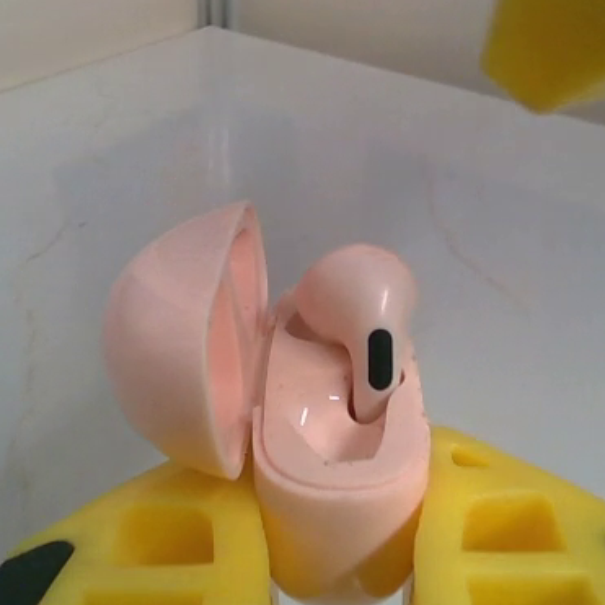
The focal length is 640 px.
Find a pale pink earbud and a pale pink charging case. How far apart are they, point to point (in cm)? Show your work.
Pale pink earbud: pixel (356, 295), depth ≈ 8.2 cm
Pale pink charging case: pixel (353, 488), depth ≈ 6.4 cm
Gap across the image ≈ 1.8 cm
Depth gap = 8.2 - 6.4 = 1.8 cm
Distance = √(gap across the image² + depth gap²) = √(1.8² + 1.8²) = 2.5 cm
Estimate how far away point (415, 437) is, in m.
0.07
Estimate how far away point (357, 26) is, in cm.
76.8
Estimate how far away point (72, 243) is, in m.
0.39
